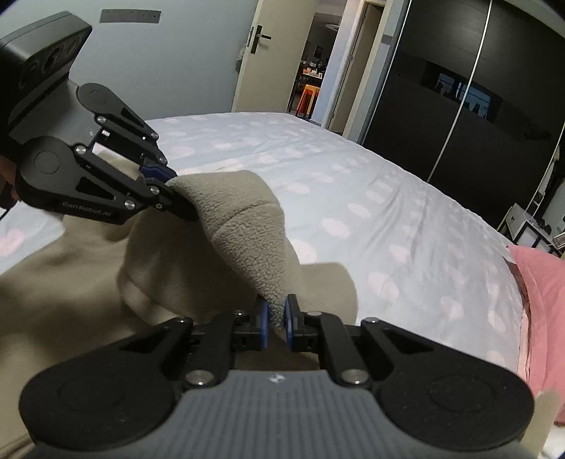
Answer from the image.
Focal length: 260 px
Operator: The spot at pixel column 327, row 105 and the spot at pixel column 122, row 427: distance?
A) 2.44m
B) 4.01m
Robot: B) 4.01m
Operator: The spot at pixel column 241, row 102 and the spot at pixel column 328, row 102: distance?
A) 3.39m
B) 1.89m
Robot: B) 1.89m
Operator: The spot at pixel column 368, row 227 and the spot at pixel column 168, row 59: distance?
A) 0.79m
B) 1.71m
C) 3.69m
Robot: B) 1.71m
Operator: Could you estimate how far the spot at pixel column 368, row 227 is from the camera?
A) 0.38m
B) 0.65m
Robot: B) 0.65m
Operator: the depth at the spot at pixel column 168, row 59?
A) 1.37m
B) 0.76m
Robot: A) 1.37m
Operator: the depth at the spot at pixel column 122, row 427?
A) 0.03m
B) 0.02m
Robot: A) 0.03m
